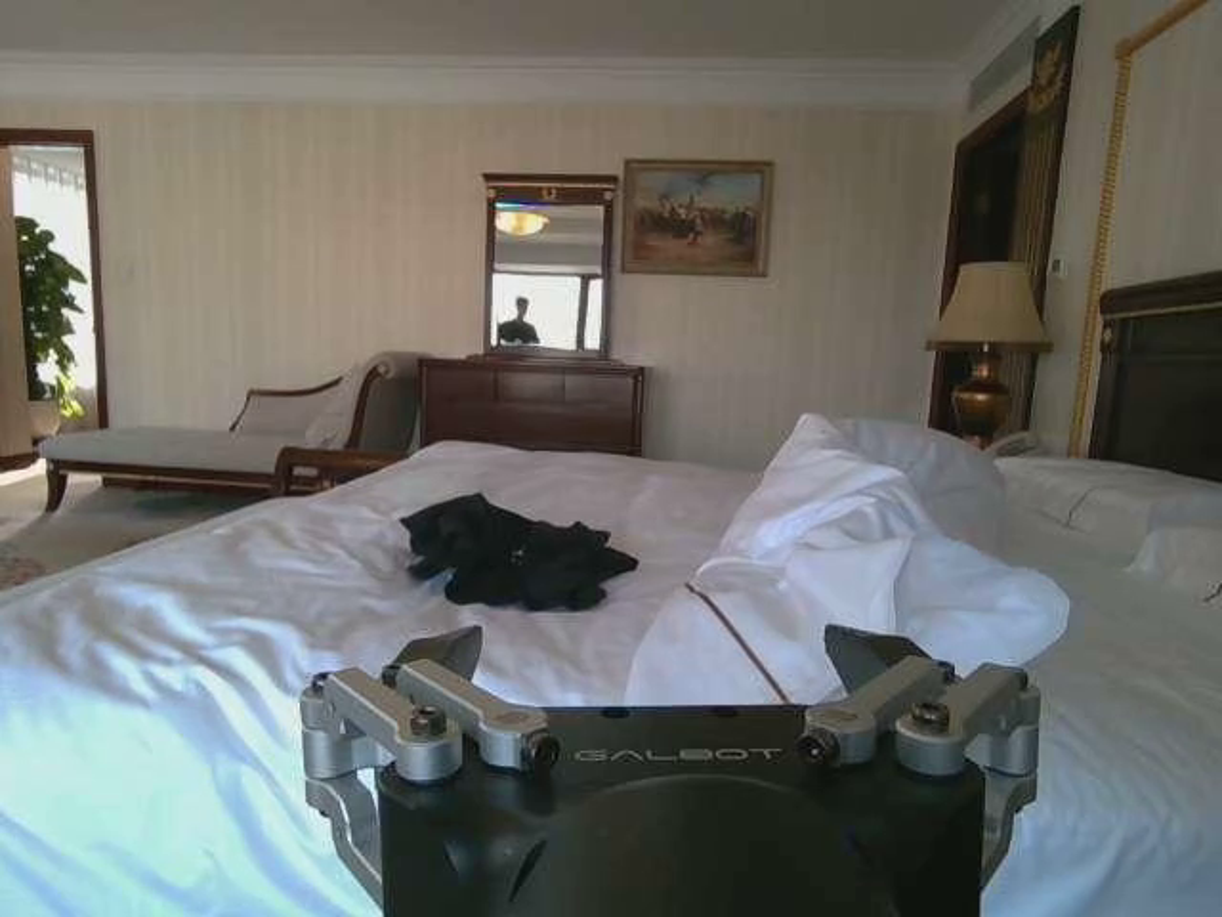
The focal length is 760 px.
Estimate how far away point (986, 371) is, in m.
2.795
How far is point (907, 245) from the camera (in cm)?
396.1
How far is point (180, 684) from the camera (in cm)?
70.2
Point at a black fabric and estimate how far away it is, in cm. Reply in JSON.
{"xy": [506, 558], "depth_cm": 103.3}
